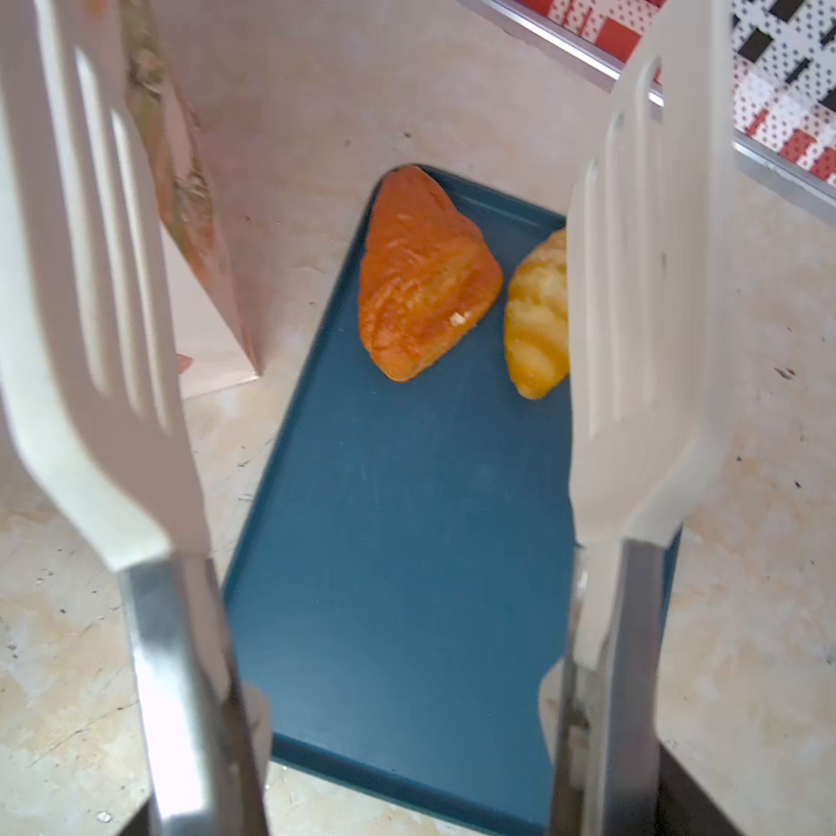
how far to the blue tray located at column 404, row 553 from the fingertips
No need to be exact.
about 231 millimeters
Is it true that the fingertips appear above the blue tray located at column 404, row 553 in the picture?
no
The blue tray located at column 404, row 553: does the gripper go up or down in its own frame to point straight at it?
down
